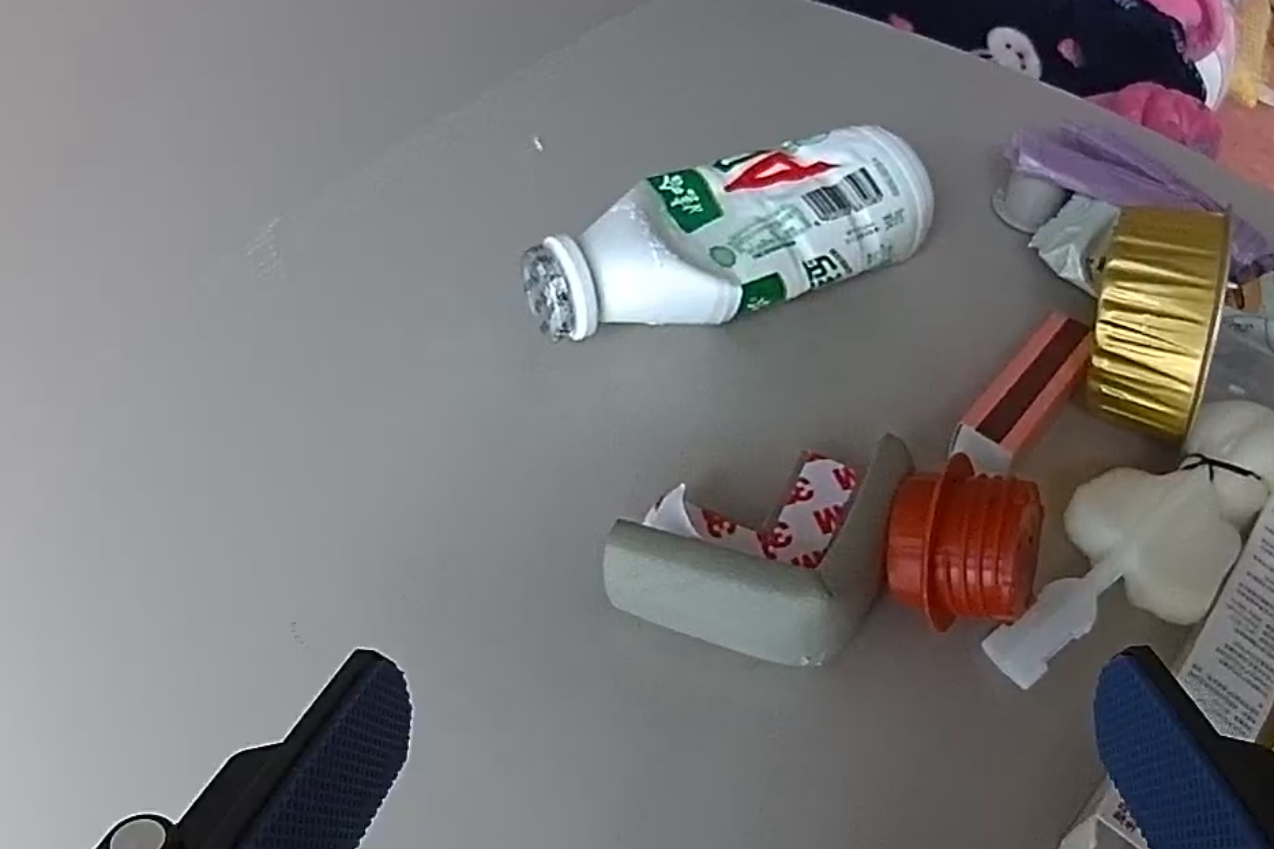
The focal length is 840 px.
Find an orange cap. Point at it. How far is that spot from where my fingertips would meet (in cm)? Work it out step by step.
Where the fingertips would meet: pixel (754, 662), depth ≈ 13.1 cm
Orange cap: pixel (959, 552), depth ≈ 18.4 cm
Forward = object depth − fingertip depth = 18.4 − 13.1 = 5.3 cm
Right of the fingertips ≈ 4.6 cm
Down from the fingertips ≈ -1.0 cm
Straight-line distance = √(forward² + right² + down²) = √(5.3² + 4.6² + (-1.0)²) = 7.1 cm
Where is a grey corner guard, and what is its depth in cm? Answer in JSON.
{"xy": [741, 593], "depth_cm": 18.3}
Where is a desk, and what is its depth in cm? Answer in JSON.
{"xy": [210, 423], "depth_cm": 23.7}
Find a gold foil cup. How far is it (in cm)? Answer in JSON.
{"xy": [1157, 327], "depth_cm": 20.9}
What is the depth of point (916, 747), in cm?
19.2
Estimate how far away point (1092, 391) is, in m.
0.234
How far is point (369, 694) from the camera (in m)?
0.095
